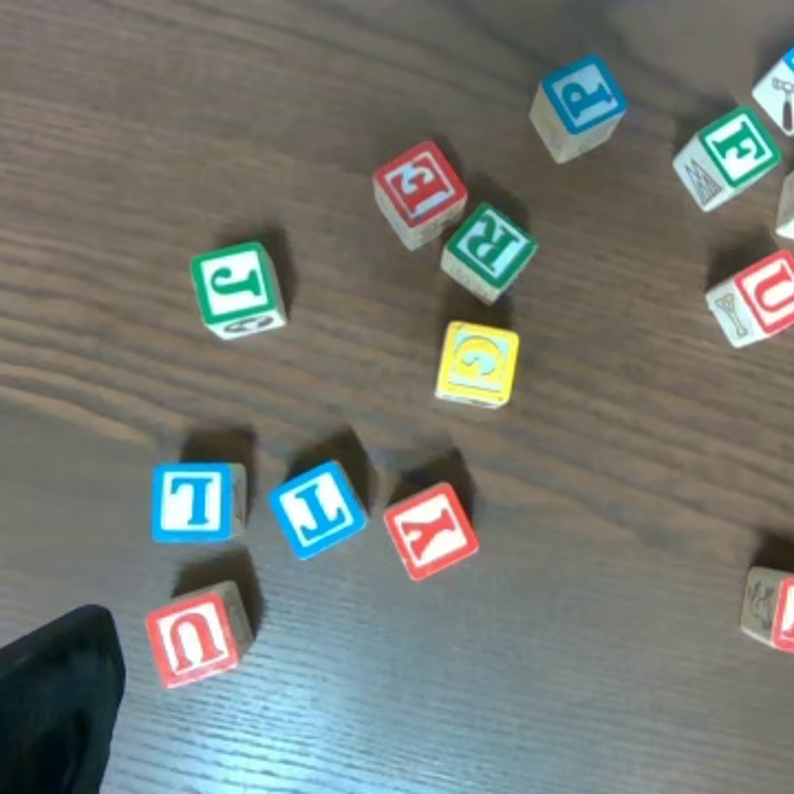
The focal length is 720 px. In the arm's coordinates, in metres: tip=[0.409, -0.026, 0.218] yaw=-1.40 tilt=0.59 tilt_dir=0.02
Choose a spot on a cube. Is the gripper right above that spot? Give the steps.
Cube: pixel (728, 155)
Spot straight below the gripper: (405, 541)
Error right in the picture ≈ 0.136 m
Error up in the picture ≈ 0.167 m
Picture right, in the arm's axes = (cos(yaw), sin(yaw)) = (cos(-1.40), sin(-1.40)) = (0.170, -0.985)
Picture up, in the arm's axes = (-sin(yaw), cos(yaw)) = (0.985, 0.170)
Move = error right × picture right + error up × picture up = 0.136 × (0.170, -0.985) + 0.167 × (0.985, 0.170) = (0.188, -0.106) m
Target = tip + move = (0.409, -0.026) + (0.188, -0.106) = (0.597, -0.132) m
Length of the move = √(0.188² + (-0.106)²) = 0.216 m
Lined up (within 0.02 m)? 0.216 ≥ 0.02, so no
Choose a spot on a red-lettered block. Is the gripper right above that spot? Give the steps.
Red-lettered block: pixel (431, 528)
Spot straight below the gripper: (405, 541)
Error right in the picture ≈ 0.010 m
Error up in the picture ≈ 0.005 m
Picture right, in the arm's axes = (cos(yaw), sin(yaw)) = (cos(-1.40), sin(-1.40)) = (0.170, -0.985)
Picture up, in the arm's axes = (-sin(yaw), cos(yaw)) = (0.985, 0.170)
Move = error right × picture right + error up × picture up = 0.010 × (0.170, -0.985) + 0.005 × (0.985, 0.170) = (0.007, -0.009) m
Target = tip + move = (0.409, -0.026) + (0.007, -0.009) = (0.416, -0.035) m
Length of the move = √(0.007² + (-0.009)²) = 0.011 m
Lined up (within 0.02 m)? 0.011 < 0.02, so yes
